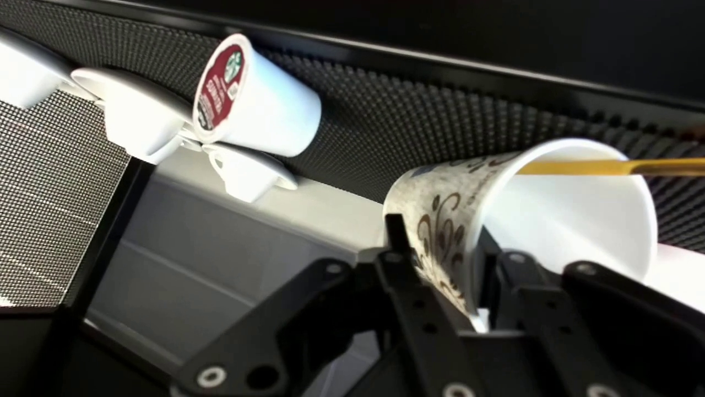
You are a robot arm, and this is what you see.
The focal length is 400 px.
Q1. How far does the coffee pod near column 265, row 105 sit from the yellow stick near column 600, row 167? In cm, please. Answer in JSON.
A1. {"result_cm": 13.9}

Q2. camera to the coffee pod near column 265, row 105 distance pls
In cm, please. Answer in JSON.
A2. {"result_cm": 17.5}

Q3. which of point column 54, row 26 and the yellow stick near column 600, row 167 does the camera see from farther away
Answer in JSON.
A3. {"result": "point column 54, row 26"}

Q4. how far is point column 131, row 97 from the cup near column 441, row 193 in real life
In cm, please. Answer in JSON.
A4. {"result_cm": 27.1}

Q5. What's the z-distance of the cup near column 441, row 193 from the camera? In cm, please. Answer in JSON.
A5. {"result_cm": 17.9}

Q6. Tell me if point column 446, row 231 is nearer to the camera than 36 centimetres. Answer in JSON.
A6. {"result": true}

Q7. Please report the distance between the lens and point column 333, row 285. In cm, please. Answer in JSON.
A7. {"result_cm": 11.1}

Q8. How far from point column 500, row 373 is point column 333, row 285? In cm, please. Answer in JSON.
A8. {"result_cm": 4.7}

